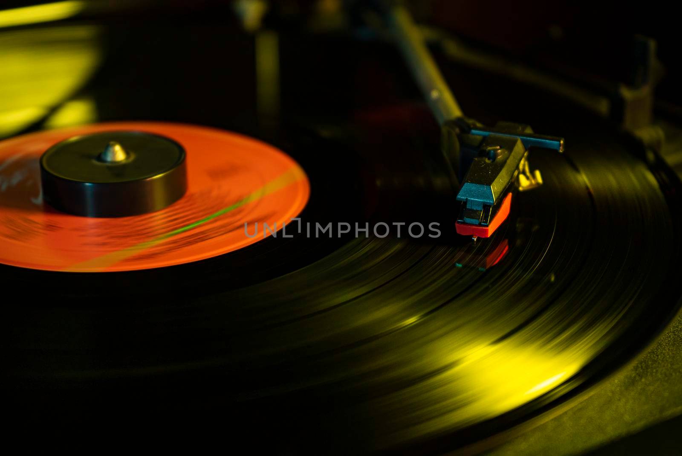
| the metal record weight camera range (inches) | 11.7 |
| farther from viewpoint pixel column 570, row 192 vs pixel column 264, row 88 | pixel column 264, row 88 |
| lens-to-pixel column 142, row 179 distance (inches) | 11.5 |
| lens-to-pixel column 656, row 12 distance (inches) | 15.1 |
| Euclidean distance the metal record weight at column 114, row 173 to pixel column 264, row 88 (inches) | 3.5 |
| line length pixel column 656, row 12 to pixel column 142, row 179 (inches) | 7.5 |
